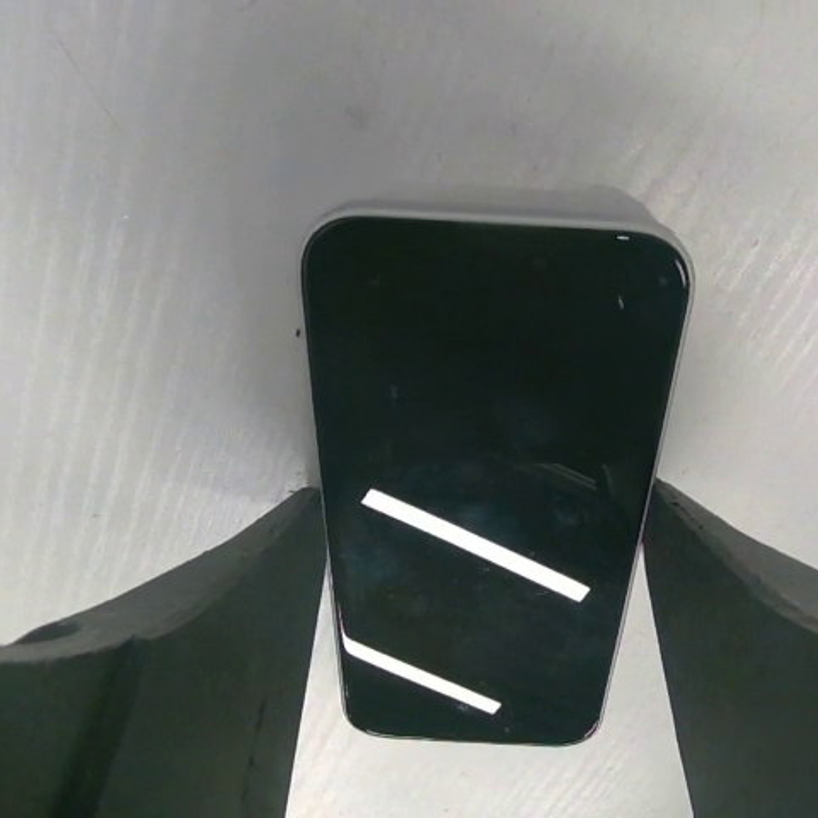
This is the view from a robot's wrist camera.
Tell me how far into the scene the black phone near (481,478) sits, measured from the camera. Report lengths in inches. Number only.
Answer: 5.4
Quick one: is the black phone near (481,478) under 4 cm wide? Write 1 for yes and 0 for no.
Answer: 0
